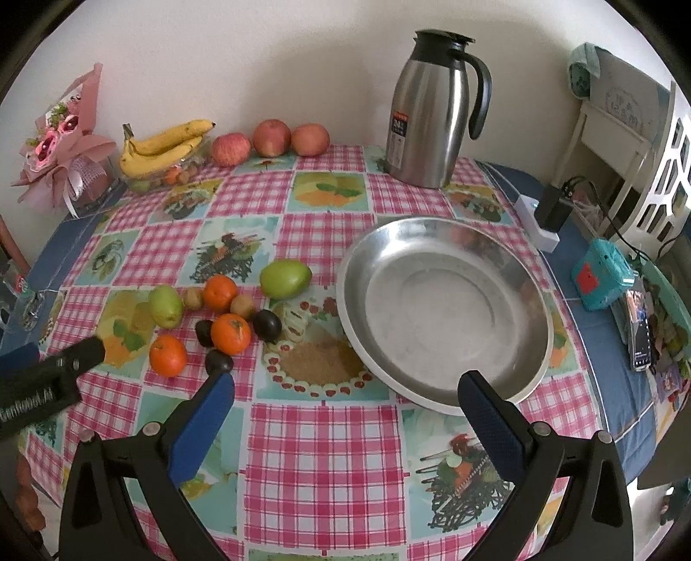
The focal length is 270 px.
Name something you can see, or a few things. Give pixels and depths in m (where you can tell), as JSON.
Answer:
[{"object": "steel bowl", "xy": [531, 302], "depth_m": 0.248}, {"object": "clear tray", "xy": [172, 174]}, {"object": "checked tablecloth", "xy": [319, 449], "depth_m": 0.183}]

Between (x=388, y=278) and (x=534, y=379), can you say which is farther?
(x=388, y=278)

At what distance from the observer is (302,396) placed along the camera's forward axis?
211 mm

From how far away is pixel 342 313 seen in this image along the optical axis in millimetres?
221

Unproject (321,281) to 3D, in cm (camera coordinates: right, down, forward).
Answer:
(-2.5, -1.6, 28.2)

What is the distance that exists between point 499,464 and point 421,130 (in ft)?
1.353

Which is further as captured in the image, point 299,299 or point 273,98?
point 273,98

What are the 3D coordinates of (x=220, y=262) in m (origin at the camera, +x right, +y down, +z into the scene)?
(-0.150, -0.042, 0.295)

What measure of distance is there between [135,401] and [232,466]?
0.124 meters

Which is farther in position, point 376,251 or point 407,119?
point 407,119

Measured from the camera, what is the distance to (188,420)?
0.067 metres

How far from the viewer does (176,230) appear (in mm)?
330

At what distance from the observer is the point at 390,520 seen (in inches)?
5.71

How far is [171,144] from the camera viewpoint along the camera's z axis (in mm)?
378

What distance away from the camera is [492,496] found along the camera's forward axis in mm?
150

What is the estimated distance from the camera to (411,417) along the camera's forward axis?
0.659 ft

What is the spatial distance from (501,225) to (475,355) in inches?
9.46

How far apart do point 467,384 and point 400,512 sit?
0.142m
